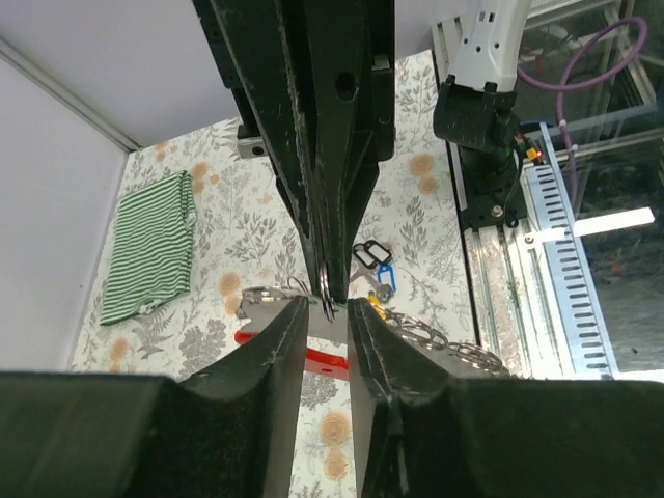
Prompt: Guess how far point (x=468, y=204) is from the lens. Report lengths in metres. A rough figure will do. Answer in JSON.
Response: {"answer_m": 0.54}

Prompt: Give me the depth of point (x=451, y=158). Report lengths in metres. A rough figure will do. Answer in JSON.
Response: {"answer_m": 0.59}

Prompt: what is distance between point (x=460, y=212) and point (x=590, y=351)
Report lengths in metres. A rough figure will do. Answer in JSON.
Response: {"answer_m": 0.23}

